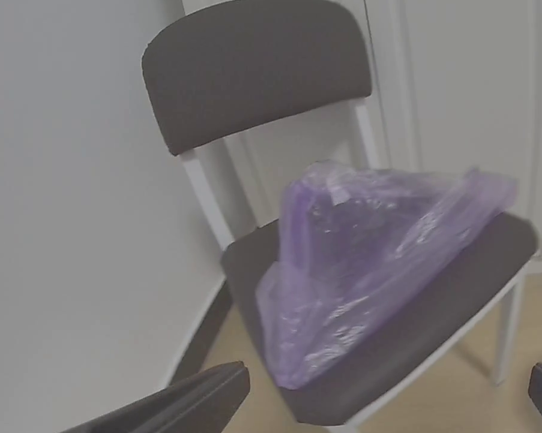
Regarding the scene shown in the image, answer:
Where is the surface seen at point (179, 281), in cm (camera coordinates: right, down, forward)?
(-26.7, 18.1, 91.5)

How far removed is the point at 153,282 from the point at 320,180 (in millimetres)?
571

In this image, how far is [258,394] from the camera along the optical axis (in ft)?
2.510

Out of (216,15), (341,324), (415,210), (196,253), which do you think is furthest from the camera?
(196,253)

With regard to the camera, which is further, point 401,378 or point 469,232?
point 469,232

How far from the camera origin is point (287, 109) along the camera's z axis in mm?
523

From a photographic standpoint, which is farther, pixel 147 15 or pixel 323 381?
pixel 147 15

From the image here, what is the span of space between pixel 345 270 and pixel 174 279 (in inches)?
26.80

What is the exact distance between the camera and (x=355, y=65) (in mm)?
529

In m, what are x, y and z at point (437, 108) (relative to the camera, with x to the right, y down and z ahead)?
(0.332, -0.232, 0.559)

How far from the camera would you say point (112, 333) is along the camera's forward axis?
69.6 centimetres

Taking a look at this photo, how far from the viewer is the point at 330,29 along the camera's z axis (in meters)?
0.500

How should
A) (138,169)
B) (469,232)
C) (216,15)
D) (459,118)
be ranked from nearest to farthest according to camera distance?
(469,232)
(216,15)
(459,118)
(138,169)

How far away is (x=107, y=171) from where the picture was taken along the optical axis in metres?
0.748

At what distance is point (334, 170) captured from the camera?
19.01 inches

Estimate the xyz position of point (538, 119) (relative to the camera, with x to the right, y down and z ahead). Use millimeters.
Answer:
(545, -217, 472)

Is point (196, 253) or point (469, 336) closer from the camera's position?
point (469, 336)

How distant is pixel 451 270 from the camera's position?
30.5cm

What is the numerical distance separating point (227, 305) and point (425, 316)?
0.875m

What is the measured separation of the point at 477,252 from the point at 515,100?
41.4 centimetres

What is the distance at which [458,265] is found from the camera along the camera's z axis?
0.307 meters

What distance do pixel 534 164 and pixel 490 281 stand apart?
0.467 meters

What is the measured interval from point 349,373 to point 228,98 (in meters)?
0.414
